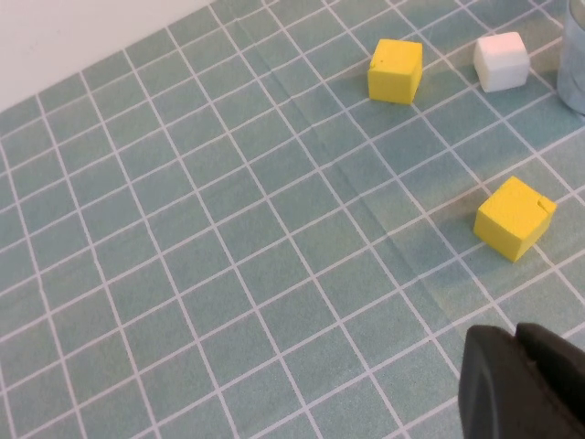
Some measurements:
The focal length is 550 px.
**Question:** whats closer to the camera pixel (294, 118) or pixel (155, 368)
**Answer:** Pixel (155, 368).

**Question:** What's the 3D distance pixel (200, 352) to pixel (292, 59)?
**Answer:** 28.4cm.

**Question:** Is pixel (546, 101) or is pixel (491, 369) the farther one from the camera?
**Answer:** Pixel (546, 101).

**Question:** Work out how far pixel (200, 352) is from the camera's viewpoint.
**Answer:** 40.2cm.

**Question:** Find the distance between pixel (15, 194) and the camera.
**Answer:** 50.9cm.

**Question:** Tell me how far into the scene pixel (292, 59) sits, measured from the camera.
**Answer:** 52.5cm.

